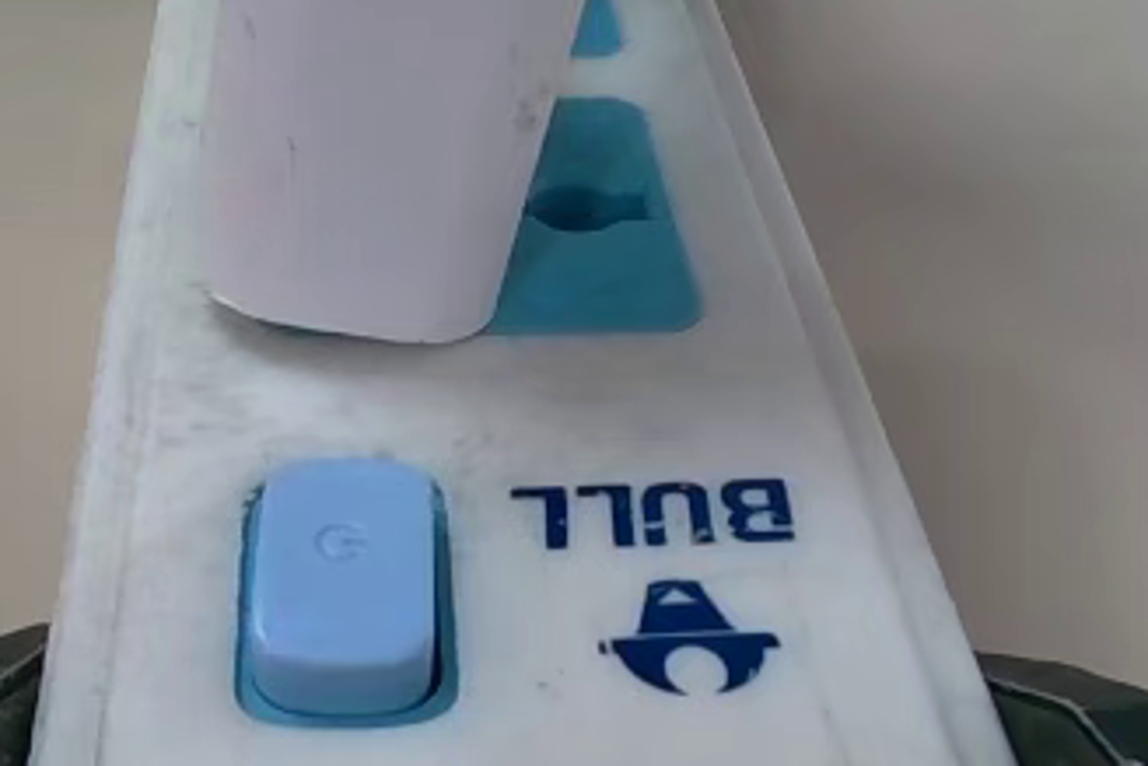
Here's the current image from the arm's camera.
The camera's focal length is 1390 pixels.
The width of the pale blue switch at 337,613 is 1 cm.
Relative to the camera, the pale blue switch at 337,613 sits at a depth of 8 cm.
